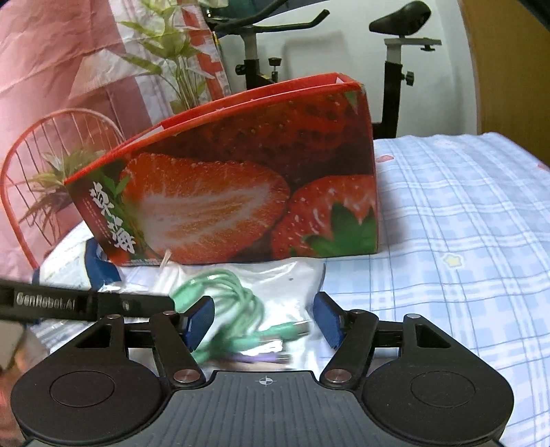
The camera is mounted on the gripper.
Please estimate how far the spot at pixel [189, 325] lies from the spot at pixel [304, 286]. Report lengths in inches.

roughly 3.5 in

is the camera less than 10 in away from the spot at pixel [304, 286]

yes

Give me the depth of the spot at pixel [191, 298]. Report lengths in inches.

roughly 6.8 in

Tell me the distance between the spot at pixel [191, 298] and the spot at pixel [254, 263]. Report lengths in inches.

roughly 2.6 in

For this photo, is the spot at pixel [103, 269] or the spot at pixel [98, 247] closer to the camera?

the spot at pixel [103, 269]

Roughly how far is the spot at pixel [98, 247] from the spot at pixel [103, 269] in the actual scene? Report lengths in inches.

roughly 2.4 in

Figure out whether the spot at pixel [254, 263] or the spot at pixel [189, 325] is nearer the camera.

the spot at pixel [189, 325]

